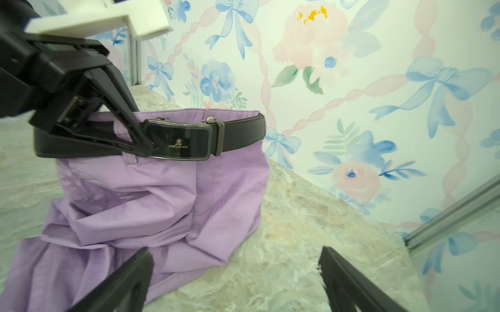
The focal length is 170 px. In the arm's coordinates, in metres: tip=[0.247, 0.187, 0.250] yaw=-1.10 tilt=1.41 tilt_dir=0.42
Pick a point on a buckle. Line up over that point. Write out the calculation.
Buckle: at (178, 141)
Spot straight below the gripper: below the picture
Error right in the picture ≈ -0.064 m
Error up in the picture ≈ 0.111 m
Picture right, in the arm's axes = (cos(yaw), sin(yaw)) = (cos(-1.10), sin(-1.10)) = (0.454, -0.891)
Picture up, in the arm's axes = (-sin(yaw), cos(yaw)) = (0.891, 0.454)
Move = error right × picture right + error up × picture up = -0.064 × (0.454, -0.891) + 0.111 × (0.891, 0.454) = (0.070, 0.107) m
Goal = tip + move = (0.247, 0.187) + (0.070, 0.107) = (0.317, 0.294) m
Length of the move = √(0.070² + 0.107²) = 0.128 m
Lined up already (within 0.02 m)? 0.128 ≥ 0.02, so no
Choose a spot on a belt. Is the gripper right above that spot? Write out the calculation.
Belt: at (241, 129)
Spot straight below the gripper: below the picture
Error right in the picture ≈ 0.003 m
Error up in the picture ≈ 0.151 m
Picture right, in the arm's axes = (cos(yaw), sin(yaw)) = (cos(-1.10), sin(-1.10)) = (0.454, -0.891)
Picture up, in the arm's axes = (-sin(yaw), cos(yaw)) = (0.891, 0.454)
Move = error right × picture right + error up × picture up = 0.003 × (0.454, -0.891) + 0.151 × (0.891, 0.454) = (0.136, 0.066) m
Goal = tip + move = (0.247, 0.187) + (0.136, 0.066) = (0.383, 0.253) m
Length of the move = √(0.136² + 0.066²) = 0.151 m
Lined up (within 0.02 m)? 0.151 ≥ 0.02, so no
